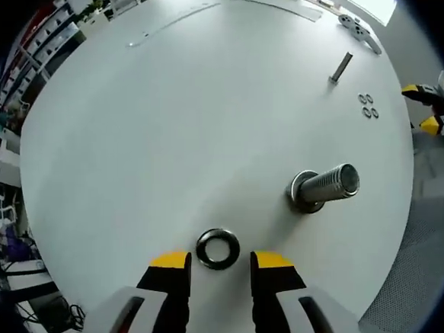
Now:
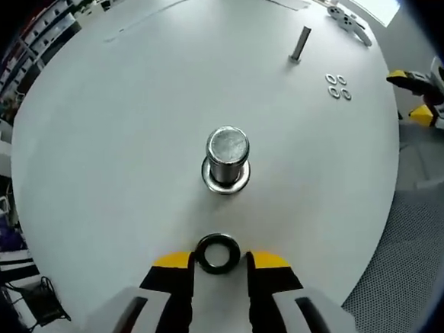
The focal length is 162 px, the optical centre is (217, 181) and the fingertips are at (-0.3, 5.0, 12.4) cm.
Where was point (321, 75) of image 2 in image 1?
[354, 94]
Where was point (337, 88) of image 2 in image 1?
[368, 107]
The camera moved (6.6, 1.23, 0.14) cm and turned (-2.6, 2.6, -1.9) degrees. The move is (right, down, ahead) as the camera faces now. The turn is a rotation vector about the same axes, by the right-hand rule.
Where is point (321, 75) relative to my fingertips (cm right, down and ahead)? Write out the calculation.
Same point in image 1: (354, 94)
Lens distortion: too large to triangulate
Estimated depth ≈ 15.2 cm
Right of the camera ≈ 14.2 cm
Down from the camera ≈ -14.7 cm
Offset = (right, down, depth) - fingertips = (14.2, -14.7, 15.2) - (-0.3, 5.0, 12.4) = (14.5, -19.7, 2.8) cm
Is that point where the fingertips would close? no
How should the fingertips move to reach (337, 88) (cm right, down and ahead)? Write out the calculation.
Same point in image 1: (368, 107)
Lens distortion: too large to triangulate
Estimated depth ≈ 14.8 cm
Right of the camera ≈ 16.5 cm
Down from the camera ≈ -12.8 cm
Offset = (right, down, depth) - fingertips = (16.5, -12.8, 14.8) - (-0.3, 5.0, 12.4) = (16.8, -17.8, 2.4) cm
Is that point where the fingertips would close? no
